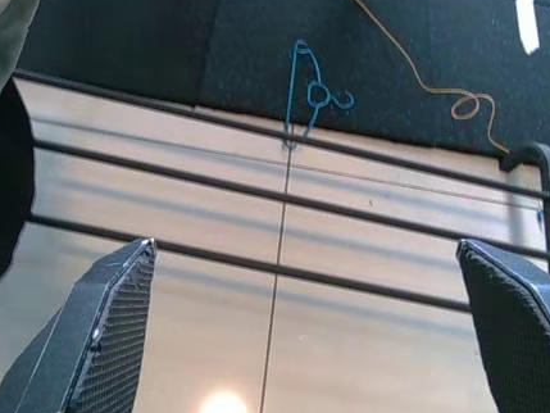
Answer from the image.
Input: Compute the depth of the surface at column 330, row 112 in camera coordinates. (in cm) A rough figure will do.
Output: 98 cm.
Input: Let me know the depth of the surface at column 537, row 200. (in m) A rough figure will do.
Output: 0.99 m.
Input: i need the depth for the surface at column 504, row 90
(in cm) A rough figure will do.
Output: 107 cm.
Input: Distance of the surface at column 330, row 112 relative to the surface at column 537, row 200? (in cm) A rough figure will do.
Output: 44 cm.
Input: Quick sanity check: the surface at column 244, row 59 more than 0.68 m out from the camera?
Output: Yes.
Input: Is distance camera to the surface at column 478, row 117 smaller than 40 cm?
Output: No.
